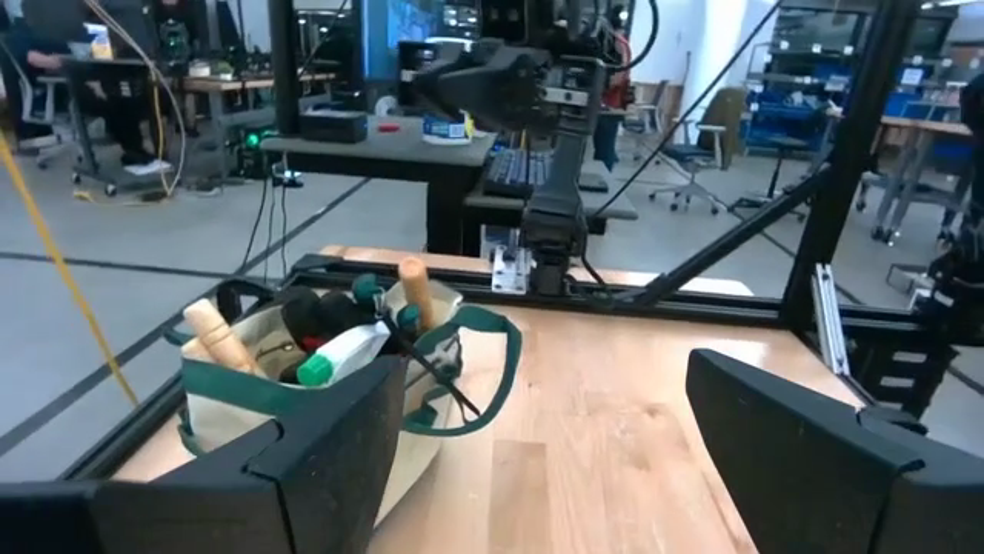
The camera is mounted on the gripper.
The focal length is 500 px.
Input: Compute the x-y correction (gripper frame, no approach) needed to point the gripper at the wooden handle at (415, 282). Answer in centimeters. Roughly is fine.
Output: Go 6cm to the left and 5cm down.
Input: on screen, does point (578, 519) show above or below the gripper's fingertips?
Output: In the image, point (578, 519) is below the gripper's fingertips.
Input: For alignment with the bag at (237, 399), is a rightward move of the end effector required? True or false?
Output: False
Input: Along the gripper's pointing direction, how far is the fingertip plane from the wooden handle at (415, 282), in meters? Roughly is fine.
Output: Looks like 0.19m.
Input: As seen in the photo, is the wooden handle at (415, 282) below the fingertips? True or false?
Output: False.
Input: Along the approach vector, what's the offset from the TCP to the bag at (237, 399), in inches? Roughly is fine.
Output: Around 5in to go.
